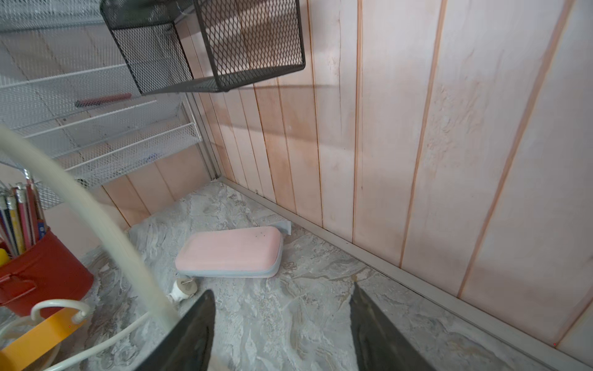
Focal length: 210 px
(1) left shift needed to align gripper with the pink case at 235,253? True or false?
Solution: True
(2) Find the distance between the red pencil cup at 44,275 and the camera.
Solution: It's 0.312 meters away.
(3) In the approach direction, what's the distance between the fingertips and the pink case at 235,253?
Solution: Approx. 0.177 meters.
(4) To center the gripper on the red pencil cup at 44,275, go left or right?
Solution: Left, that's it.
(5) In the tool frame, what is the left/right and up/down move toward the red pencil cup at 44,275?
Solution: Shift 0.365 meters left and 0.168 meters down.
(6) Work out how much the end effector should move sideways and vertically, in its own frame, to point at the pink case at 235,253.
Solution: It's 0.077 meters left and 0.144 meters down in the gripper's frame.
